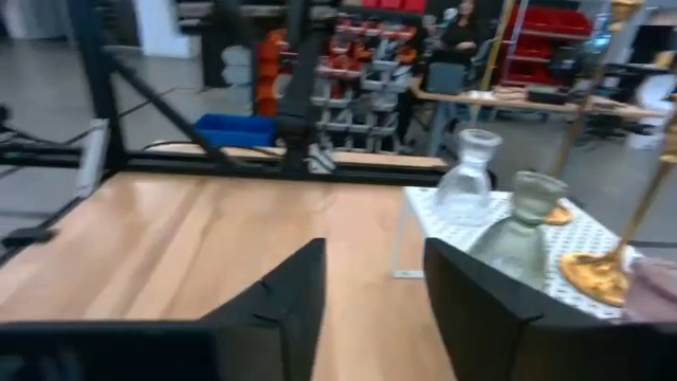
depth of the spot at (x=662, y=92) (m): 4.03
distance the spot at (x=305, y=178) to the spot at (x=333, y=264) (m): 0.28
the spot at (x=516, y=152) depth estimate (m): 3.64
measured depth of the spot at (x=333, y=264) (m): 0.50
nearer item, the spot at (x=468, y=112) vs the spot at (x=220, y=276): spot at (x=220, y=276)
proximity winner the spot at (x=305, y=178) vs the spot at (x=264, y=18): spot at (x=264, y=18)
